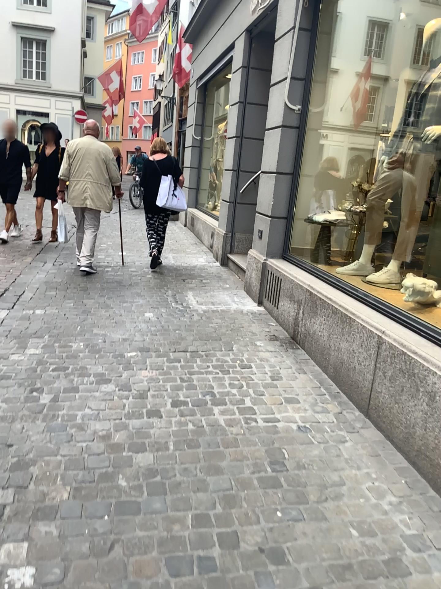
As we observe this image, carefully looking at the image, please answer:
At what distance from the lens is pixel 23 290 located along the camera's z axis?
4.67m

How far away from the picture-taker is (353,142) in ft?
15.3

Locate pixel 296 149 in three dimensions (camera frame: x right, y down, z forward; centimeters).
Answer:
(70, -126, 446)

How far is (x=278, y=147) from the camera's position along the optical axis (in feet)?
14.7

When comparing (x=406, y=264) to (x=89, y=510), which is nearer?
(x=89, y=510)

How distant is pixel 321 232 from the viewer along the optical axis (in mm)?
4840

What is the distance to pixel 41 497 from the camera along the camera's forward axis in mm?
1942

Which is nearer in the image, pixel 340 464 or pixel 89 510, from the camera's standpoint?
pixel 89 510

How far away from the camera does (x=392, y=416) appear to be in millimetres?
2521

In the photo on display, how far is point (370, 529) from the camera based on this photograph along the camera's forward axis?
1.90 m

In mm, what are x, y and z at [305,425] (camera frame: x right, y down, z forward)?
(461, 738, 2617)

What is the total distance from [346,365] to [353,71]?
2886mm

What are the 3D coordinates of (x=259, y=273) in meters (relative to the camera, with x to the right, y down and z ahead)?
(0.39, -0.14, 4.82)

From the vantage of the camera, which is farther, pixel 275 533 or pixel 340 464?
pixel 340 464

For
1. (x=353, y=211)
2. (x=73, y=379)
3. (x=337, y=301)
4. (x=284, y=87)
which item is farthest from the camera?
(x=353, y=211)

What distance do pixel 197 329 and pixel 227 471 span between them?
189 centimetres

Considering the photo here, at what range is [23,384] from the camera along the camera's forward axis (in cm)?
286

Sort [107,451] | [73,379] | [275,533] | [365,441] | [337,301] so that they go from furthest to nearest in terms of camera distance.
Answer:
[337,301], [73,379], [365,441], [107,451], [275,533]

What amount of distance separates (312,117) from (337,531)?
3.62 metres

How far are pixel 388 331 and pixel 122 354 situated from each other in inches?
69.7

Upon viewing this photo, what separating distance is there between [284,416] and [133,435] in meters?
0.84

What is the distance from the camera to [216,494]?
204cm

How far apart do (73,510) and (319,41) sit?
417cm
